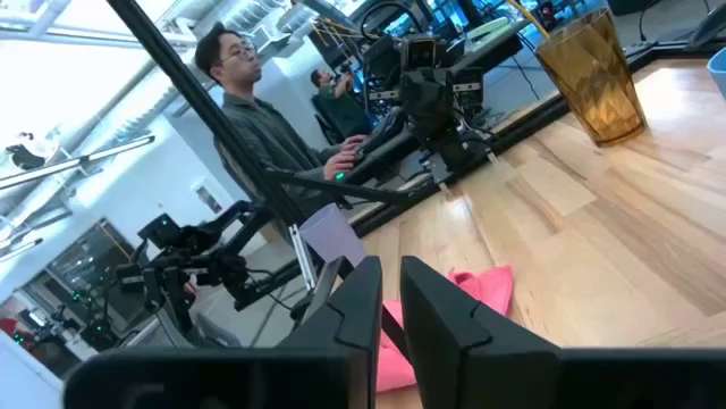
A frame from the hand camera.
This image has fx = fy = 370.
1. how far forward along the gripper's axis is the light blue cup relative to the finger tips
276 mm
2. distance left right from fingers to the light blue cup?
332 mm right
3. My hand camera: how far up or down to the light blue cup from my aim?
54 mm up
